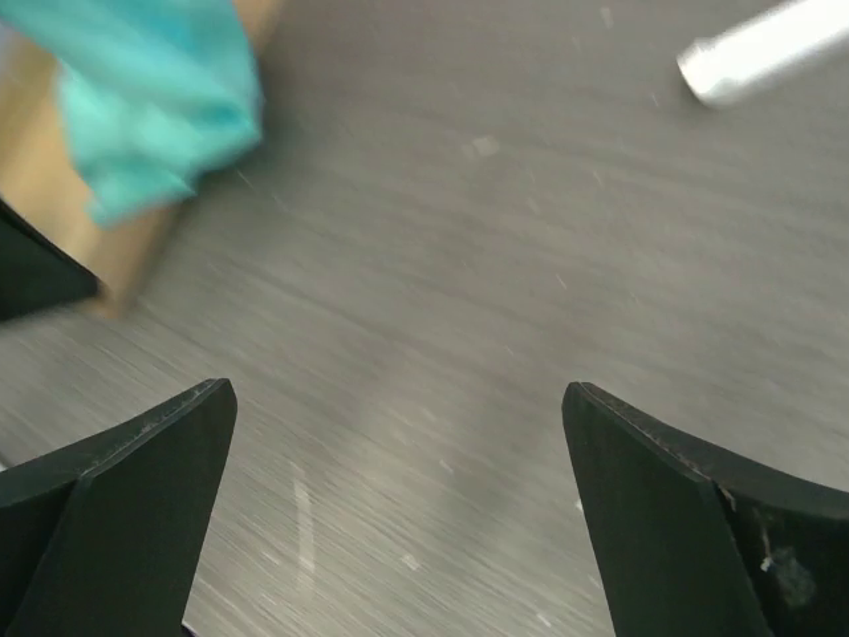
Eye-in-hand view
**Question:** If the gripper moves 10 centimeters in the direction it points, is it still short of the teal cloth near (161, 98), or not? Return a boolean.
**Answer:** true

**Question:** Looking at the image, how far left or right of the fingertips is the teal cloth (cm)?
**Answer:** left by 14 centimeters

